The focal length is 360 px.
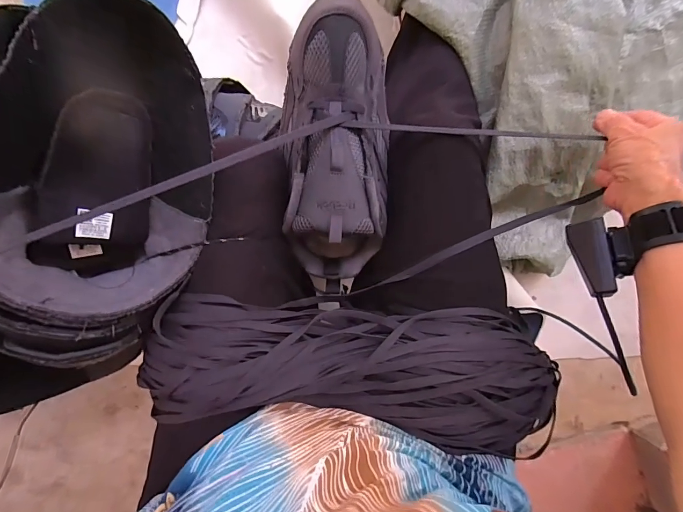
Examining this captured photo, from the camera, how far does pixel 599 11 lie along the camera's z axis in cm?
44.0

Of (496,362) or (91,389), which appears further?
(91,389)

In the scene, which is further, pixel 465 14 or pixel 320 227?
pixel 465 14

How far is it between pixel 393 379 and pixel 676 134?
331mm

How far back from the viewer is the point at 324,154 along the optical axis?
1.048 feet

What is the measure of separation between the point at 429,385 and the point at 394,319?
6.4 centimetres

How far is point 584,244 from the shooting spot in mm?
345

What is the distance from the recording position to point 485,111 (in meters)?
0.525

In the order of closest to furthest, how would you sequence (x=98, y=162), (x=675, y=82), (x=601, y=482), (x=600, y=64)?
(x=98, y=162) → (x=600, y=64) → (x=675, y=82) → (x=601, y=482)

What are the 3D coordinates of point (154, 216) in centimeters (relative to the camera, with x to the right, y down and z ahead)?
(-18.1, -3.8, 34.4)

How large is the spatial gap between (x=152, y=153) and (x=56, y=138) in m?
0.067

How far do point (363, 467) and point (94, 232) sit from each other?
0.301m

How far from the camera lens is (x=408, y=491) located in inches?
10.55

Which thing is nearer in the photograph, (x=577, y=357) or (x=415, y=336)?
(x=415, y=336)

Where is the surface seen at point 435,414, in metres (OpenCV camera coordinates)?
(0.076, 0.130, 0.296)

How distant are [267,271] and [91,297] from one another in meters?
0.150

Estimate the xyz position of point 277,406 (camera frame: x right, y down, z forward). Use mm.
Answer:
(-58, 136, 321)

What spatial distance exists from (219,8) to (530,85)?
0.579 m

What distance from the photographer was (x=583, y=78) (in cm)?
45.9

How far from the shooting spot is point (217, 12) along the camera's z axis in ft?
2.278

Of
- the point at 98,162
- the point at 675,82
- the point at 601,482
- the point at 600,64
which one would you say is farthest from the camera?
the point at 601,482

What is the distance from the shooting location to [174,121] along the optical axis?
30.9cm

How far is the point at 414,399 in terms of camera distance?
0.997 ft
